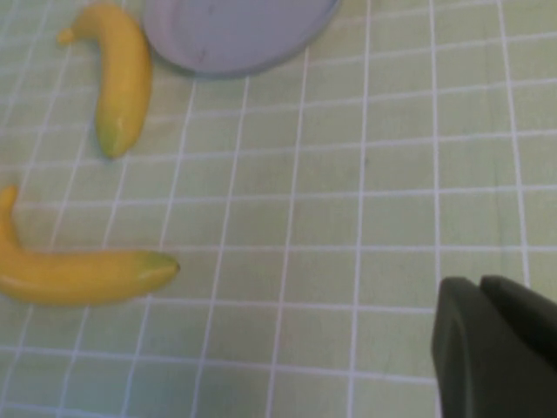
Q1. Give the depth of pixel (238, 325) relative to the camera. Report lengths in centimetres. Use a full sentence.
A1. The depth of pixel (238, 325) is 35.3 centimeters.

Q2. Less than 53 centimeters between the lens and pixel (223, 327)? Write 1 for yes and 0 for no.
A2. 1

Q3. Any idea how far pixel (223, 327) is from pixel (17, 58) in centimetres? Use a full sentence.
A3. The vector from pixel (223, 327) to pixel (17, 58) has a length of 39.2 centimeters.

Q4. what is distance of pixel (115, 202) to the camera
Report lengths in centimetres. Use a full sentence.
A4. Along the camera's viewing axis, pixel (115, 202) is 43.0 centimeters out.

Q5. Determine whether pixel (17, 58) is located at a distance greater than 130 centimeters from the camera. Write 1 for yes and 0 for no.
A5. 0

